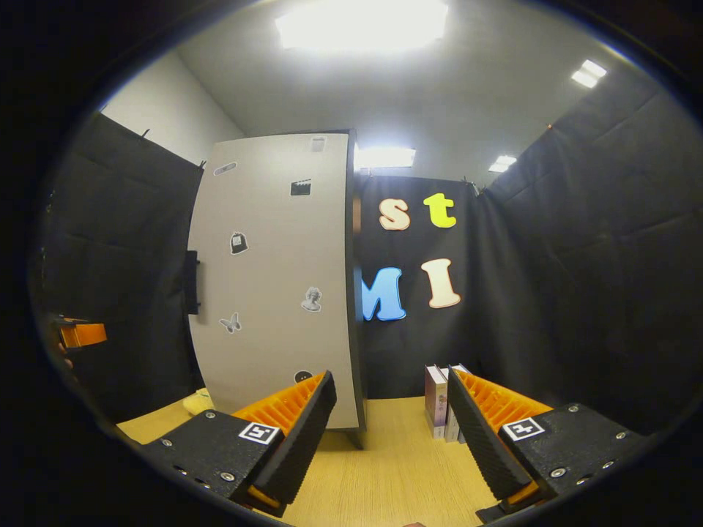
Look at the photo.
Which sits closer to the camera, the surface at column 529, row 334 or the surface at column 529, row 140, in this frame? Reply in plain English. Out of the surface at column 529, row 334 and the surface at column 529, row 140, closest to the camera is the surface at column 529, row 334.
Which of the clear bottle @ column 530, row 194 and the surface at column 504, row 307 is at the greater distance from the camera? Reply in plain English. There isn't a clear bottle in this view.
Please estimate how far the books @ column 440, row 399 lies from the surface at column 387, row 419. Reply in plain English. In the real scene, the books @ column 440, row 399 and the surface at column 387, row 419 are separated by 25.7 cm, point to point.
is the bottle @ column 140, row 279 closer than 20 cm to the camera The camera can't see the bottle from here.
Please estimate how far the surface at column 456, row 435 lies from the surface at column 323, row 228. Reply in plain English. The vector from the surface at column 456, row 435 to the surface at column 323, row 228 has a length of 65.2 cm.
